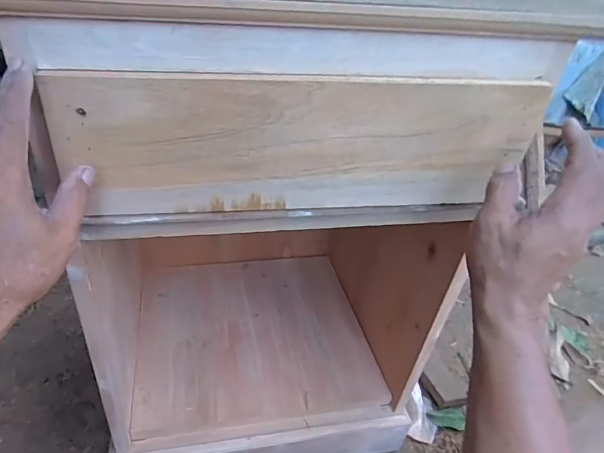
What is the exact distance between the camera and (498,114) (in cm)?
38.8

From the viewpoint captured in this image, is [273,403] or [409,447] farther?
[409,447]

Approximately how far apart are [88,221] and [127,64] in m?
0.133

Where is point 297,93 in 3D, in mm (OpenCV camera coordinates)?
(-4, -103, 324)

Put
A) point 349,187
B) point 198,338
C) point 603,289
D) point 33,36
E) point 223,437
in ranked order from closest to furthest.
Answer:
1. point 33,36
2. point 349,187
3. point 223,437
4. point 198,338
5. point 603,289

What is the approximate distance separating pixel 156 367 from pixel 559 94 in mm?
2035

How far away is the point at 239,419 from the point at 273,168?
457 mm

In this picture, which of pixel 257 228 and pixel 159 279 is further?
pixel 159 279

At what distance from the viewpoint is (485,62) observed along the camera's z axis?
37.5 centimetres

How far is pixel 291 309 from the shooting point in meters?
0.831

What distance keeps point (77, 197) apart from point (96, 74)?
0.087 m

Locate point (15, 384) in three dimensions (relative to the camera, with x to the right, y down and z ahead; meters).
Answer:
(-0.564, 0.312, 0.772)

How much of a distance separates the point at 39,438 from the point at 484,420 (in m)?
0.736

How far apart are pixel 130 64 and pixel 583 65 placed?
7.054ft

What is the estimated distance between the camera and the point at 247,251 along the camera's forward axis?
947mm

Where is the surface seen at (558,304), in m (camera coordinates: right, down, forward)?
(0.716, 0.220, 1.238)

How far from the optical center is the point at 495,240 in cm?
32.7

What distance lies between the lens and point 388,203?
0.415 m

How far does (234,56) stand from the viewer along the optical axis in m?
0.311

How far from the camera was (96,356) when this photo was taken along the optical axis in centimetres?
45.7

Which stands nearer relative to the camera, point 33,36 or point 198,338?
point 33,36

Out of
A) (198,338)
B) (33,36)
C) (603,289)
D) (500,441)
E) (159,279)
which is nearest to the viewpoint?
(33,36)

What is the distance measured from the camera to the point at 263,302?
0.834 meters
